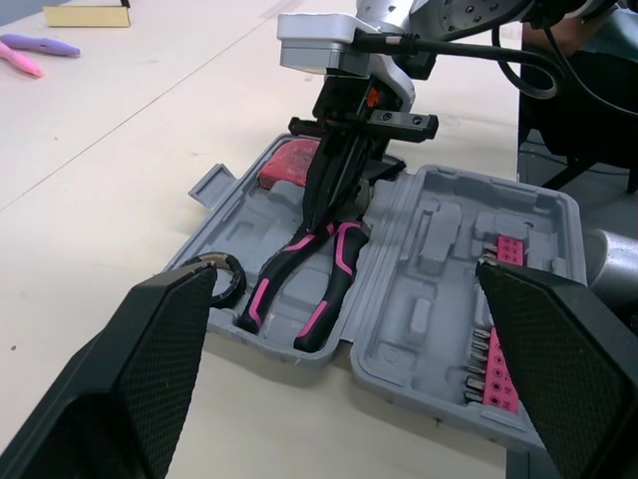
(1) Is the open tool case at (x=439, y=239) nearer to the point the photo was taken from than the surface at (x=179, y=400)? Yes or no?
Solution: No
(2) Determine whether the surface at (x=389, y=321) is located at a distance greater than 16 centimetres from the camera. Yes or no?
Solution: Yes
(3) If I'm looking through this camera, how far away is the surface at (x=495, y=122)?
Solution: ~41.1 centimetres
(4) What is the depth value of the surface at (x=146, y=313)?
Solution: ~6.7 centimetres
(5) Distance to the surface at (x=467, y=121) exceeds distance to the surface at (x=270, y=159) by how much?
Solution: ~8.7 centimetres
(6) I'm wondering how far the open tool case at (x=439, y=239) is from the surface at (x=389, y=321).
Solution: ~7.3 centimetres
